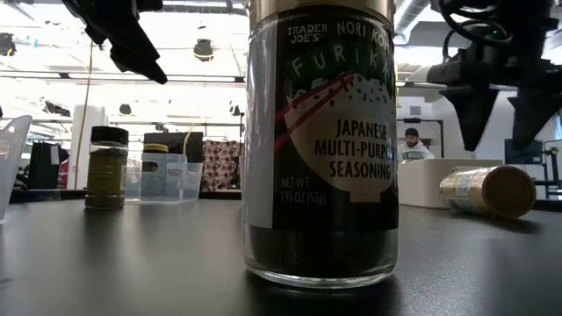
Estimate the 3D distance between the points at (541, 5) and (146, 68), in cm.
47.7
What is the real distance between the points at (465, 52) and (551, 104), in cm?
11.2
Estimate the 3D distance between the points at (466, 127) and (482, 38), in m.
0.114
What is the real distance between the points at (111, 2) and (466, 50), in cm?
43.1
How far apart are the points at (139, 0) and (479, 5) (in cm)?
42.3
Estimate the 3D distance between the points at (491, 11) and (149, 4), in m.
0.442
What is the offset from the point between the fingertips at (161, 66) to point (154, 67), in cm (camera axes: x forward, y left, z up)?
2.8, 2.2, 0.8
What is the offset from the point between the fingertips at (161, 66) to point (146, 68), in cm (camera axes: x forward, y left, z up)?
2.6, 3.2, 0.5
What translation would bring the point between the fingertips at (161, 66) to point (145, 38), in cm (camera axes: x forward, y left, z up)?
-3.6, 0.4, 2.2
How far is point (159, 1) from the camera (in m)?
0.415
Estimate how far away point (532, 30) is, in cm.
30.2
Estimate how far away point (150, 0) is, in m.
0.406
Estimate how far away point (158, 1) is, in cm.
41.4
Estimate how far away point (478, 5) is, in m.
0.306
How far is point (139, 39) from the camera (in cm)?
34.2
